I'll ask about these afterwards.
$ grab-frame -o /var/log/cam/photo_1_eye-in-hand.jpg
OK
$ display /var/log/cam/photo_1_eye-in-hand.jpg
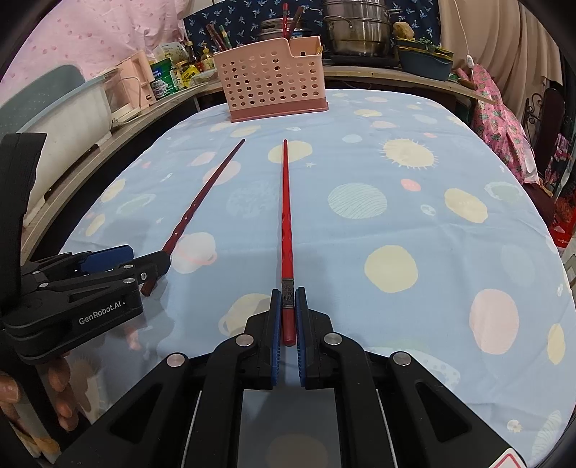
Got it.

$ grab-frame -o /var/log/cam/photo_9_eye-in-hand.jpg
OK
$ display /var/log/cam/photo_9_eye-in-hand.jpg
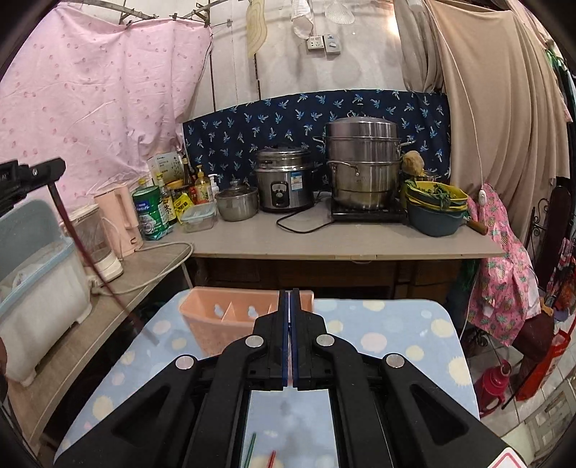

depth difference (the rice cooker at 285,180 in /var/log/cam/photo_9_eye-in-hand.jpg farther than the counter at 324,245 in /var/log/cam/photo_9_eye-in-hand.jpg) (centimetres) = 19.5
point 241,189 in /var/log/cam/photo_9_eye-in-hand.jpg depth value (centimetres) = 88.5
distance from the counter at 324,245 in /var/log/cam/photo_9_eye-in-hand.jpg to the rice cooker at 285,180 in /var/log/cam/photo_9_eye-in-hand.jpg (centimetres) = 33.9
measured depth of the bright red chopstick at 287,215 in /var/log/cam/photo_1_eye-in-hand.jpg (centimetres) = 17.1
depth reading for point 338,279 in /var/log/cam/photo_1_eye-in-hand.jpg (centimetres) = 13.3
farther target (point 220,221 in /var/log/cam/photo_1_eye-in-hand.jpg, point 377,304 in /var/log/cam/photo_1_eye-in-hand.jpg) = point 220,221 in /var/log/cam/photo_1_eye-in-hand.jpg
